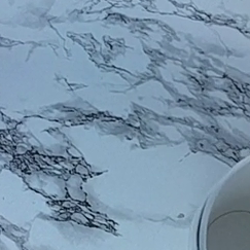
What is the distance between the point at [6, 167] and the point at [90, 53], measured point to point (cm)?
approximately 14.4 cm
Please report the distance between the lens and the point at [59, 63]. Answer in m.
approximately 0.366 m
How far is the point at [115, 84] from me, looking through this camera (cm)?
approximately 35.1 cm
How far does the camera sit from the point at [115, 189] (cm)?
approximately 30.9 cm
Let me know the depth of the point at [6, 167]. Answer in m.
approximately 0.323 m
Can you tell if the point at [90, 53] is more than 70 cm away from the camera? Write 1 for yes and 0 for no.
0
